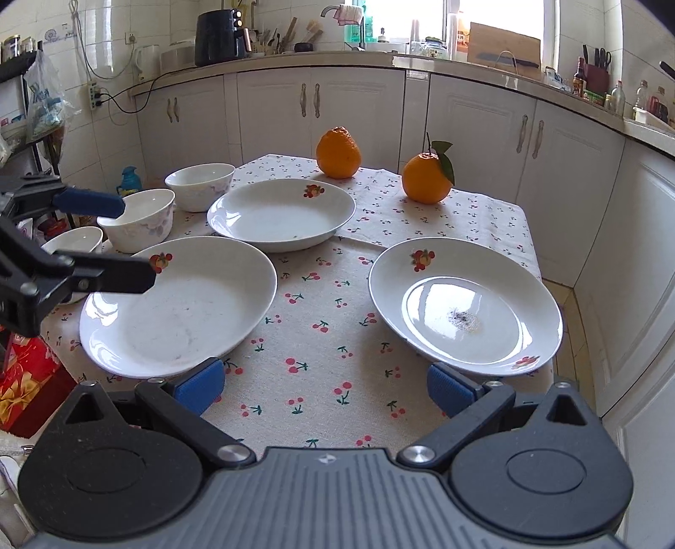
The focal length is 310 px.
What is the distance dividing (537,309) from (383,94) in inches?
40.50

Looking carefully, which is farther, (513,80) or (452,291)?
(513,80)

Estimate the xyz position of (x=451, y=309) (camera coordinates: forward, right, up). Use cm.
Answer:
(27.4, 11.4, -1.8)

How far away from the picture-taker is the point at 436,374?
11.5 centimetres

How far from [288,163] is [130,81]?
164.1 cm

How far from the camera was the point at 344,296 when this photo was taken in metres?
0.30

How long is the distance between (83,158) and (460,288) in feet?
6.39

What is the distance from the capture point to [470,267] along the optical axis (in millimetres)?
315

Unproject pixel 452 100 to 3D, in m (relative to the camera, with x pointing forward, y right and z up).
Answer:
(0.883, 0.431, 0.655)

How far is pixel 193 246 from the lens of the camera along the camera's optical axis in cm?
31.1

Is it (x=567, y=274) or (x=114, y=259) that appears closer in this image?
(x=114, y=259)

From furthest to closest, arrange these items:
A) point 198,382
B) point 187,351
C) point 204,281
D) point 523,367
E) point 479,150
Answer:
point 479,150, point 204,281, point 187,351, point 523,367, point 198,382

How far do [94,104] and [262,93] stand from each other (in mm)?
1029

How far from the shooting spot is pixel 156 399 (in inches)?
3.06

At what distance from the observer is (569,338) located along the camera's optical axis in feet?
3.12

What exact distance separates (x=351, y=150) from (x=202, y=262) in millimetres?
342

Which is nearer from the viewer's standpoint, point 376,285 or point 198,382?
point 198,382

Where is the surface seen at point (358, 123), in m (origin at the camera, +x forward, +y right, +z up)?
(1.084, 0.118, 0.639)

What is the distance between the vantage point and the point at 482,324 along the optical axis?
0.849 ft

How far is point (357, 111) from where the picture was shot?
41.49 inches

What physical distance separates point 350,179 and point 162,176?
1664 mm

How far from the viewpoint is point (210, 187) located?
0.40m

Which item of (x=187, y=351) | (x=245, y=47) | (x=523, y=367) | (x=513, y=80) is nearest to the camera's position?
(x=523, y=367)
